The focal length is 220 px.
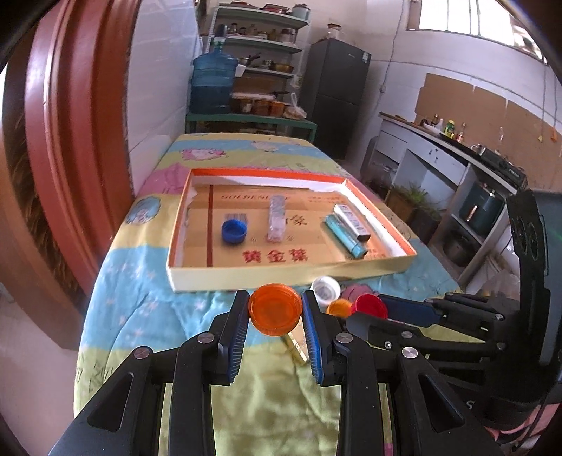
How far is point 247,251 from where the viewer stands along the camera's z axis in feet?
0.81

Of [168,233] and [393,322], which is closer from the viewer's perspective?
[393,322]

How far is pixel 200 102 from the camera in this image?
101.8 centimetres

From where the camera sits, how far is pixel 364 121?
2172mm

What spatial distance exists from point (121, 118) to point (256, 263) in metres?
0.28

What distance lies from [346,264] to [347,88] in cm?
244.5

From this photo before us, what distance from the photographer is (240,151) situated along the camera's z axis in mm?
546

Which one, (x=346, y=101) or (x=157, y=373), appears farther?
(x=346, y=101)

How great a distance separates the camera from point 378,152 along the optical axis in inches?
60.55

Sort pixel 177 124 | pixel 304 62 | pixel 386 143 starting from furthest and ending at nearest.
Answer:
pixel 304 62, pixel 386 143, pixel 177 124

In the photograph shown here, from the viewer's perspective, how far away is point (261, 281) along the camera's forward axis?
0.671ft

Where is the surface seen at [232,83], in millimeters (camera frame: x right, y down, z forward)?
(-263, -917, 1007)

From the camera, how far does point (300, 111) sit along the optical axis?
47.95 inches

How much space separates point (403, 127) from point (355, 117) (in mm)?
1124

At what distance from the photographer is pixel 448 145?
871mm

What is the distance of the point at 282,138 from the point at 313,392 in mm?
814

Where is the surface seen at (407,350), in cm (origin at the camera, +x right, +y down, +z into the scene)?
(5.1, 4.3, 6.5)
